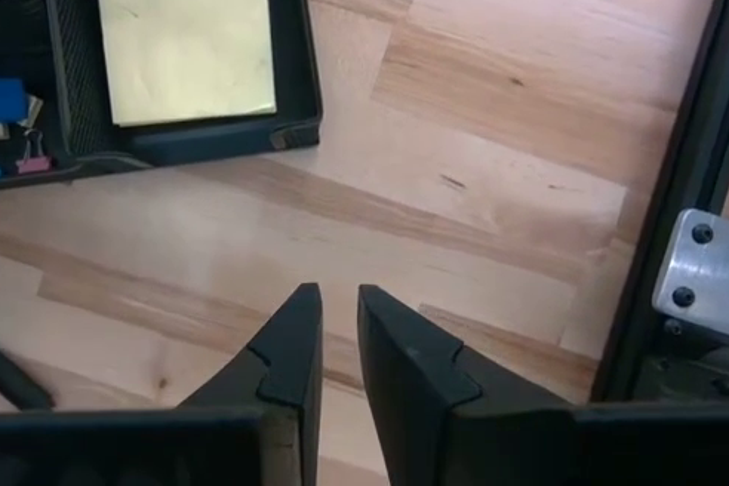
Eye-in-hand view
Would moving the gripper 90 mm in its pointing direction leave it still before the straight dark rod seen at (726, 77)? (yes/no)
yes
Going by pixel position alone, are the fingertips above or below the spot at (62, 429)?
above
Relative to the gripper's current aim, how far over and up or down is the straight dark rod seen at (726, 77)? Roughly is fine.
right: 193 mm, up: 40 mm
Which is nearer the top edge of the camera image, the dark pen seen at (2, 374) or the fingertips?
the fingertips
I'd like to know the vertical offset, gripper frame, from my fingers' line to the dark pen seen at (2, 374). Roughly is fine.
down: 99 mm
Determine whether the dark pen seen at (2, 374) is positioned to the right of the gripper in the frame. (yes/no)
no
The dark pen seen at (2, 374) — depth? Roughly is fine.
238 mm
